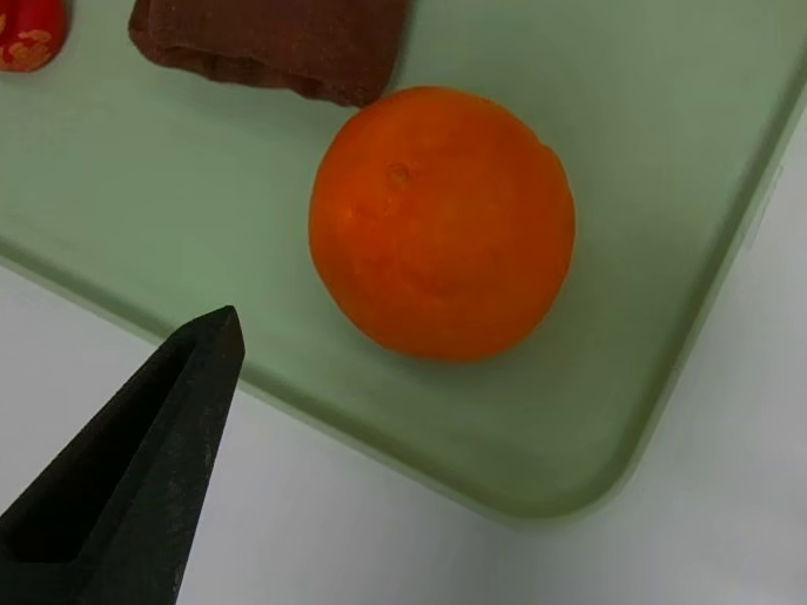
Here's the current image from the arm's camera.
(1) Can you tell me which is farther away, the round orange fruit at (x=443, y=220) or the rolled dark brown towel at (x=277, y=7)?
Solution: rolled dark brown towel
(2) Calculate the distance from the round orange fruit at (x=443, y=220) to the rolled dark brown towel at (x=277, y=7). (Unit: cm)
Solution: 9.3
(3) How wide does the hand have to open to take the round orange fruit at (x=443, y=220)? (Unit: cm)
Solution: 7.2
